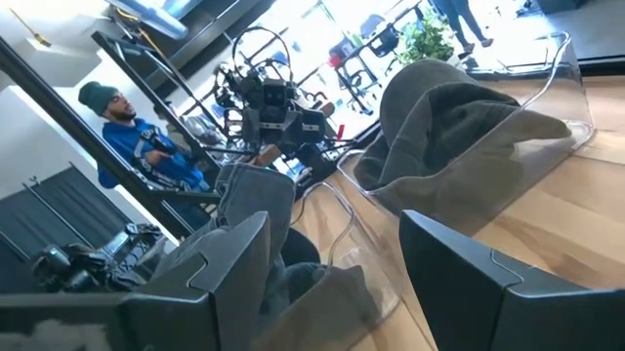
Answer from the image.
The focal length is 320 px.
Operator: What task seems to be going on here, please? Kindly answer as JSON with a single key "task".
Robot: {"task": "handling or sorting dark fabric items in clear containers with a gripper"}
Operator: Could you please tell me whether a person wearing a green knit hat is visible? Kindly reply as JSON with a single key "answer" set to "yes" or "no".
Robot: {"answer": "yes"}
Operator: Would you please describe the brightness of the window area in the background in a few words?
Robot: Very bright and overexposed
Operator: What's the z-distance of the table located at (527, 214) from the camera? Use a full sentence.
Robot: From where the picture was taken, the table located at (527, 214) is about 0.30 meters away.
